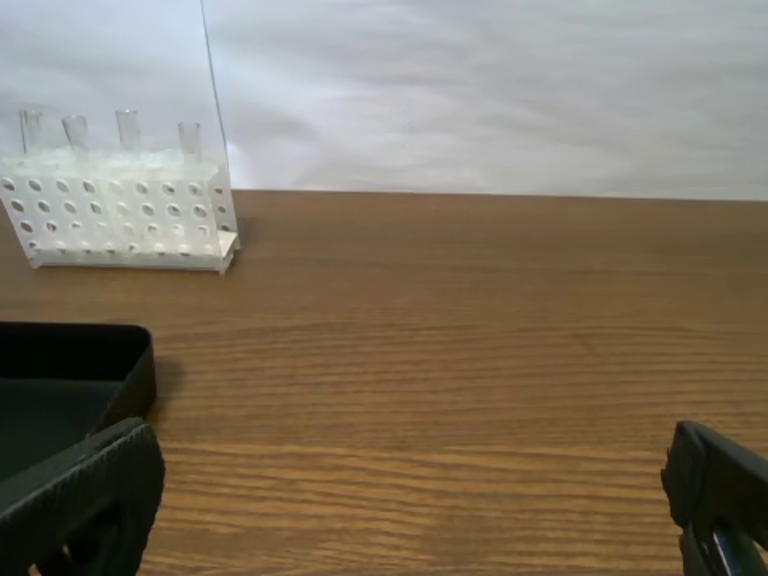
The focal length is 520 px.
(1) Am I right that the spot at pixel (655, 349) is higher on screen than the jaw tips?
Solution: Yes.
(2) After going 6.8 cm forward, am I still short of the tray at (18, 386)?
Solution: yes
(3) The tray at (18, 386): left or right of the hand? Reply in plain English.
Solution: I'm going with left.
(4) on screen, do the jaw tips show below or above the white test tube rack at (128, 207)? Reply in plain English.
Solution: In the photo, the jaw tips are below the white test tube rack at (128, 207).
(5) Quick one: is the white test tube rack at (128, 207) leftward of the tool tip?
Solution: yes
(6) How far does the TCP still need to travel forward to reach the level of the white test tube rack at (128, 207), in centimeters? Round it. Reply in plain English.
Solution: 32 cm forward.
